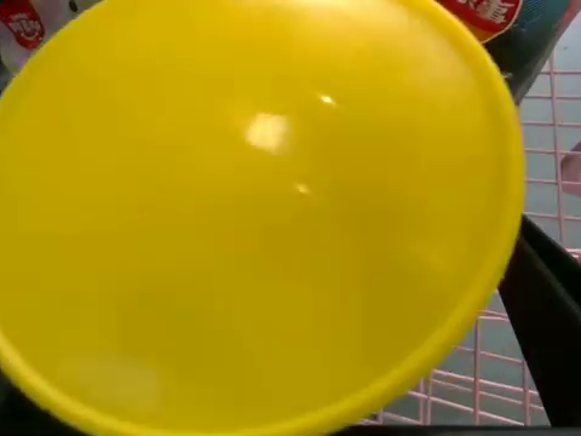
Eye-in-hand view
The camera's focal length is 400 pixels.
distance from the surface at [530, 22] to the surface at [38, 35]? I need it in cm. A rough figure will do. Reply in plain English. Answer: Going straight from the surface at [530, 22] to the surface at [38, 35] covers 35 cm.
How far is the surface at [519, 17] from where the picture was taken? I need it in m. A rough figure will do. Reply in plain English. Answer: Measured from the camera, the surface at [519, 17] is 0.12 m away.
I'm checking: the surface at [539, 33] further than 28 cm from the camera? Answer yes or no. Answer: No.
